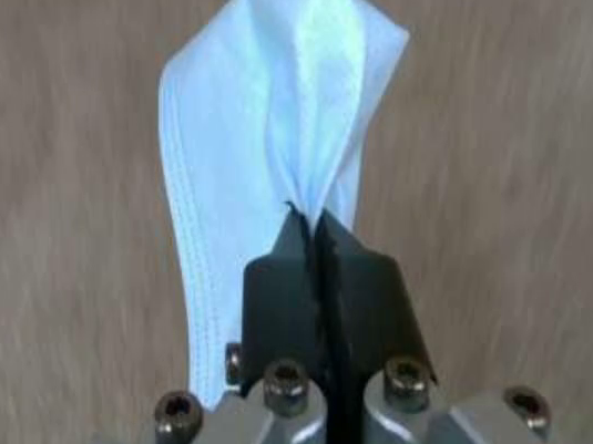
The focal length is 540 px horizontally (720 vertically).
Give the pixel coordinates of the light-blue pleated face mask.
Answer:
[274, 134]

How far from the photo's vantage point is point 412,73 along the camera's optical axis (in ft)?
1.08

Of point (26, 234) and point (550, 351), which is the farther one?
point (26, 234)

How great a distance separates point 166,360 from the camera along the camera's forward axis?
0.30 metres

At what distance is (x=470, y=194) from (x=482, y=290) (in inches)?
1.74

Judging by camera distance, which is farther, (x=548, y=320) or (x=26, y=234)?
(x=26, y=234)

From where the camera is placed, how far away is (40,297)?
344mm

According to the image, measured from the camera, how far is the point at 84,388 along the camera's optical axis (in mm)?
306

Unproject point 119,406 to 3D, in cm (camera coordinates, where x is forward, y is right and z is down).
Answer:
(29.5, -10.1, 7.9)

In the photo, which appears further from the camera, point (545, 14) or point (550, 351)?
point (545, 14)

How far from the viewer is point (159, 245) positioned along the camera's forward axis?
1.098 feet

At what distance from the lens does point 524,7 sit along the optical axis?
334mm

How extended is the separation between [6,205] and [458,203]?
0.31 meters

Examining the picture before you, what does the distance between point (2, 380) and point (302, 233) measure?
10.73 inches

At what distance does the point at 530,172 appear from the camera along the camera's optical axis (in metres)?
0.29

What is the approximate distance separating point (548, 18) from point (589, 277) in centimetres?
13.1

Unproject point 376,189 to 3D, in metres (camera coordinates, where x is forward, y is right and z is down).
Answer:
(0.309, 0.045, -0.014)

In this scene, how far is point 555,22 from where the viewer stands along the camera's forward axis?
0.33m
